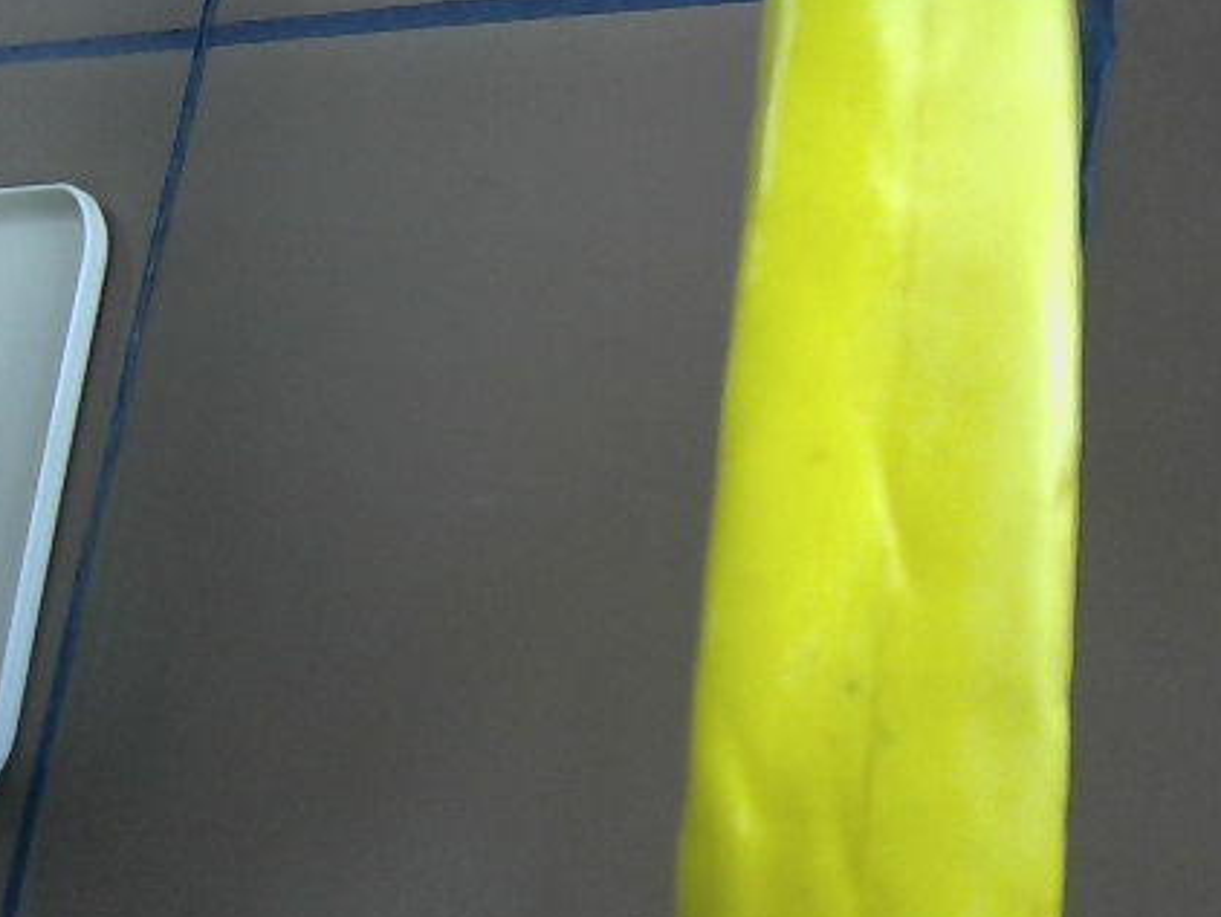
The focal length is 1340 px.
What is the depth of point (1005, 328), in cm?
11.0
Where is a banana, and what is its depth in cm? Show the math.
Position in the image: (878, 747)
Edges: (733, 346), (1077, 361)
Size in the image = sqrt((1077 - 733)**2 + (361 - 346)**2) = 344 px
Physical size ~ 2.9 cm
Distance = focal length * physical size / size in the image = 1340 * 2.9 / 344 = 11.3 cm
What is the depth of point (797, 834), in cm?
10.5
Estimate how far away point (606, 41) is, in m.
0.443
